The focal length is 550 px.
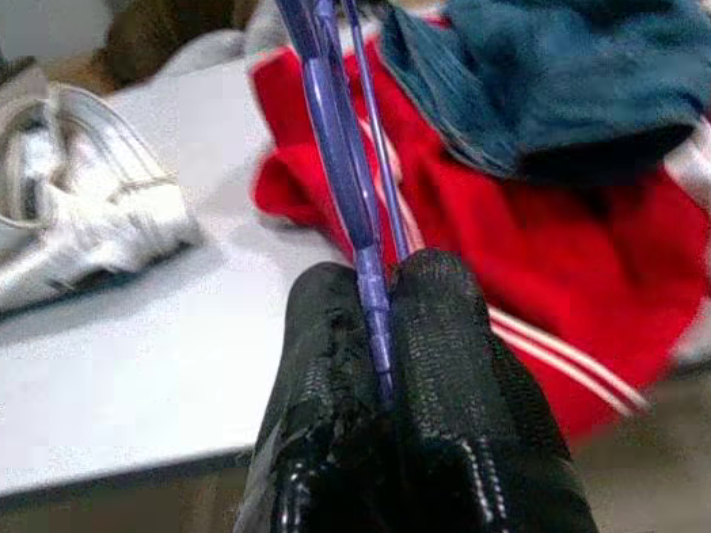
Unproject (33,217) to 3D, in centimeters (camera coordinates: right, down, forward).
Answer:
(-19.9, -3.0, 33.5)

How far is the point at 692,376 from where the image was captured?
223 mm

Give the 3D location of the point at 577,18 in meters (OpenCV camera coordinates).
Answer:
(0.114, -0.127, 0.275)

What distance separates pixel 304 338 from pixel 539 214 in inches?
8.61

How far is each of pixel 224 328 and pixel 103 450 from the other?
8.3 cm

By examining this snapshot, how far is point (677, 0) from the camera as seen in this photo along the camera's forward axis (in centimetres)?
23.5

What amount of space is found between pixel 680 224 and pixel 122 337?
0.889ft

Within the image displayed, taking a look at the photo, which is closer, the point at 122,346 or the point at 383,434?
the point at 383,434

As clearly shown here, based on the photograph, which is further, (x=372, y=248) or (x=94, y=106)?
(x=94, y=106)

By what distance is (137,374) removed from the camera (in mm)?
269

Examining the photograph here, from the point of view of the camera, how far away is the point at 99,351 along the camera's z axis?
0.28m

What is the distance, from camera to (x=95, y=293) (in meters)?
0.32

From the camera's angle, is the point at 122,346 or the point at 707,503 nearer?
the point at 122,346

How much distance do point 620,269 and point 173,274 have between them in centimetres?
24.2

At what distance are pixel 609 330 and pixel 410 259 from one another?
16.3cm

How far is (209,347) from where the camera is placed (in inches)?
11.17

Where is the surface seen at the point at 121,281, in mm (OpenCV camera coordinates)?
(-139, 9, 325)

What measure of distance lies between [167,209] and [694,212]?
11.62 inches

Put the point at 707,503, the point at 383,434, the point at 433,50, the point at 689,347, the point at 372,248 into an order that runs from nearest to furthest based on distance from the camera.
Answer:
the point at 383,434
the point at 372,248
the point at 689,347
the point at 433,50
the point at 707,503

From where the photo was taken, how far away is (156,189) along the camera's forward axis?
356mm

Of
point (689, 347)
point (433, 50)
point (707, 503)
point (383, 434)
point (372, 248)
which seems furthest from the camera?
point (707, 503)

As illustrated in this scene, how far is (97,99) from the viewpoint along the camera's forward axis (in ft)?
1.25

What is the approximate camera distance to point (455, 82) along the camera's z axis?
1.073 ft
